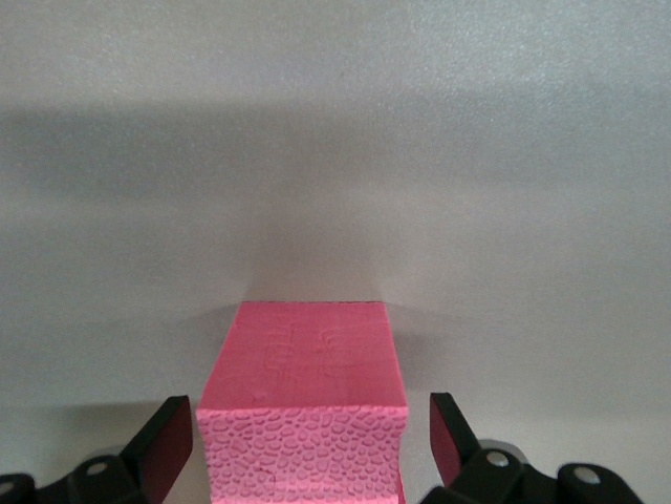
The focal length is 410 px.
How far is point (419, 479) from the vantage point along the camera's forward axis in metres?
0.202

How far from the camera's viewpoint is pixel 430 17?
0.130 meters

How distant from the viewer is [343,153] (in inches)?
5.71

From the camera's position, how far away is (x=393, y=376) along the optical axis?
0.403ft

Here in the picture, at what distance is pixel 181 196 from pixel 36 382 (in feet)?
0.370

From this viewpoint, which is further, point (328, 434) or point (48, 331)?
point (48, 331)

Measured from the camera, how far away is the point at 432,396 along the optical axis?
0.471ft

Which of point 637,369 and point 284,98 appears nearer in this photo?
point 284,98

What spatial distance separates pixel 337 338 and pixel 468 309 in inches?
2.37

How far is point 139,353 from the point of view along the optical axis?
6.83 inches

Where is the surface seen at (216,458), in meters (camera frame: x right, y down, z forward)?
(-0.035, 0.058, 0.115)

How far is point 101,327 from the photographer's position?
0.169 metres

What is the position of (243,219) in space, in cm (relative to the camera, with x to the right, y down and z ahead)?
(-3.6, -1.3, 15.3)

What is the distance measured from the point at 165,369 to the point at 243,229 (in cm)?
7.5

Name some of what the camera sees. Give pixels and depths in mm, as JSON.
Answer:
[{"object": "red block", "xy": [302, 420], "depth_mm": 112}]

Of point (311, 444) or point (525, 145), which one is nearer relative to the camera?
point (311, 444)

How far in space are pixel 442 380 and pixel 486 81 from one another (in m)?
0.123

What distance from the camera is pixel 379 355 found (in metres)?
0.133
